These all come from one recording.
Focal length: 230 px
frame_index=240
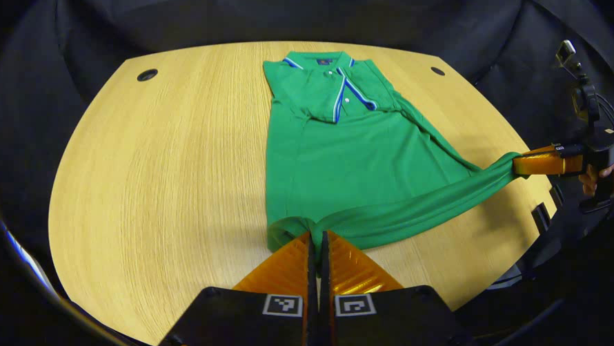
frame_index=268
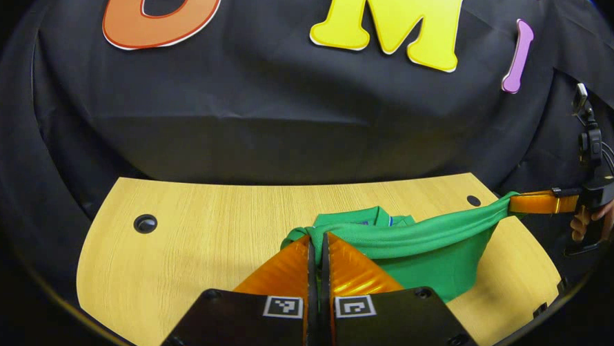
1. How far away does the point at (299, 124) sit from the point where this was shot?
Maybe 414 mm.
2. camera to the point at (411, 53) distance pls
It's about 340 mm away.
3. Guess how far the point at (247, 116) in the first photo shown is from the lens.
The camera is 333 mm from the point at (247, 116) in the first photo shown.
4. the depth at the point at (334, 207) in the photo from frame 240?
Estimated at 260 mm.
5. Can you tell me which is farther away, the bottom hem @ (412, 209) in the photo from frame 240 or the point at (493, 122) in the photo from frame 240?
The point at (493, 122) in the photo from frame 240 is the farther one.
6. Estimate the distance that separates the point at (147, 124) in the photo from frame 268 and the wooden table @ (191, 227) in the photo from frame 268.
That's roughly 243 mm.
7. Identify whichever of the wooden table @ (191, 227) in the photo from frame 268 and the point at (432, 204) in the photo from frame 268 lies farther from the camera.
I think the point at (432, 204) in the photo from frame 268.
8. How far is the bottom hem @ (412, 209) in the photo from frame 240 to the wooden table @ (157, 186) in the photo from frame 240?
Around 319 mm, point to point.
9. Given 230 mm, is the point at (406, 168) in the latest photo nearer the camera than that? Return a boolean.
false
